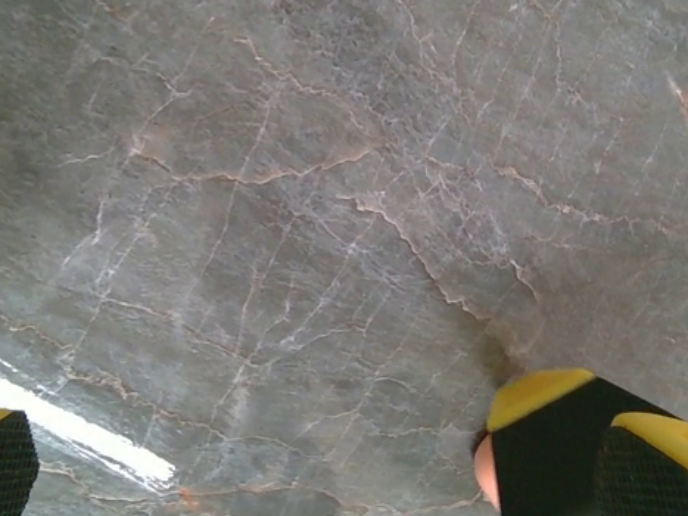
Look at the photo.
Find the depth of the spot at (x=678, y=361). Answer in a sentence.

The camera is 26.8 centimeters from the spot at (x=678, y=361).

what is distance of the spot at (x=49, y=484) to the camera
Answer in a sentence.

It's roughly 14.8 centimeters from the lens.

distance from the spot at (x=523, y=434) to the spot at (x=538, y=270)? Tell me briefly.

Looks like 5.4 centimeters.

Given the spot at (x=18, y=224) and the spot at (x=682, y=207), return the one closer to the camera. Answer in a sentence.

The spot at (x=18, y=224) is nearer the lens.

